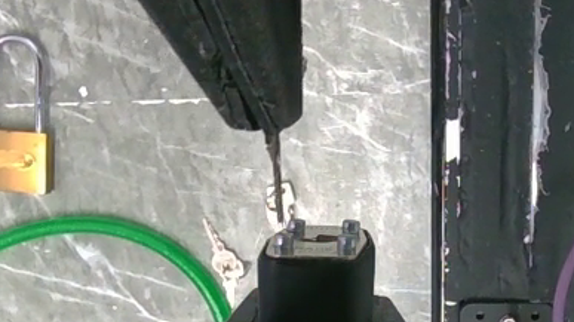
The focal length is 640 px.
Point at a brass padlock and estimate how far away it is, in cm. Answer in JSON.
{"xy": [12, 153], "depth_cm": 46.8}
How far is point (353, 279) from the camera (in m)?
0.101
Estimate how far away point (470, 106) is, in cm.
45.6
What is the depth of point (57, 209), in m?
0.487
